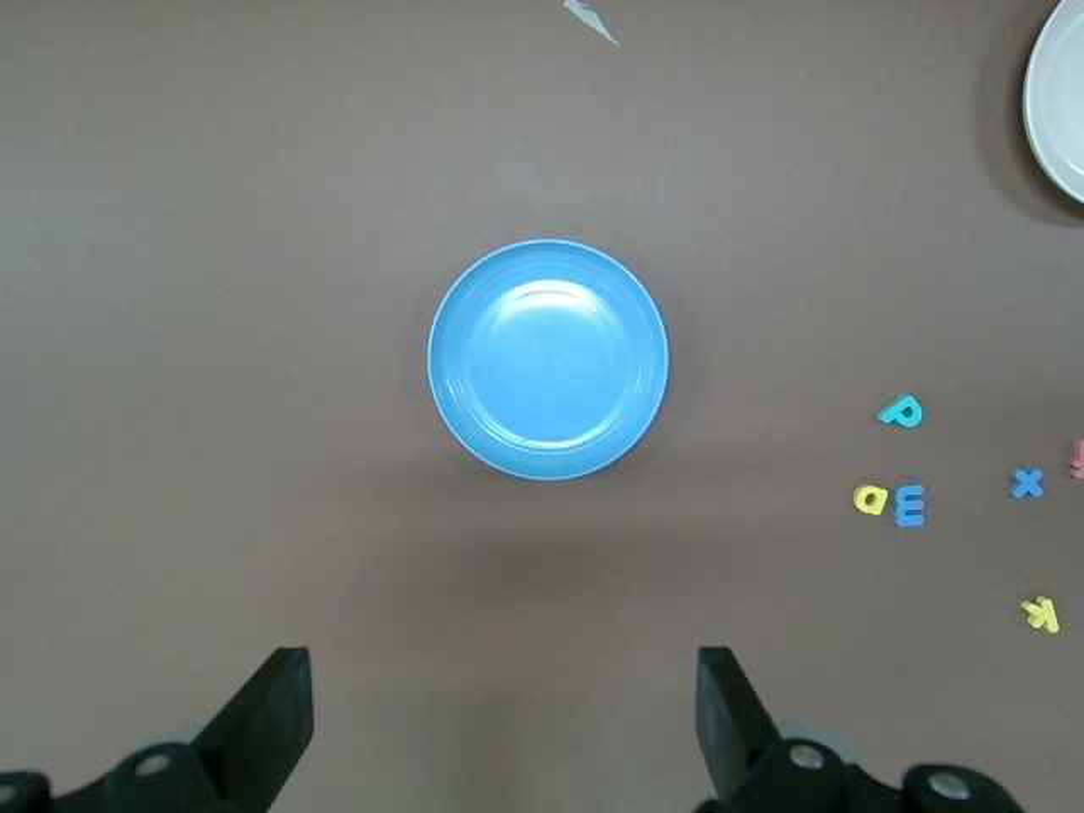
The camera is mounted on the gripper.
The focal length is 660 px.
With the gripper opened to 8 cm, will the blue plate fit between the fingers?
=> no
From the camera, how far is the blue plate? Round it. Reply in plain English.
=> 56 cm.
